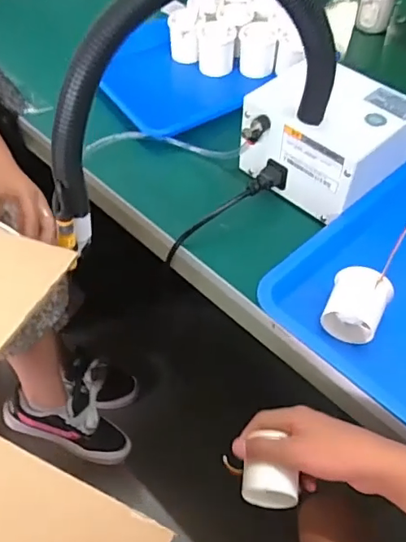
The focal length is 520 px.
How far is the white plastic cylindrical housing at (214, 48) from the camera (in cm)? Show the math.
Opposite edges: (216, 19), (216, 78)
True span ≈ 8.8 cm
Apparent span = 78 - 19 = 59 px
Distance from the camera = focal length * true span / apparent span = 520 * 8.8 / 59 = 77.6 cm
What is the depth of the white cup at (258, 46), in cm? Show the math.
Opposite edges: (258, 21), (258, 79)
True span ≈ 8.6 cm
Apparent span = 79 - 21 = 58 px
Distance from the camera = focal length * true span / apparent span = 520 * 8.6 / 58 = 77.1 cm
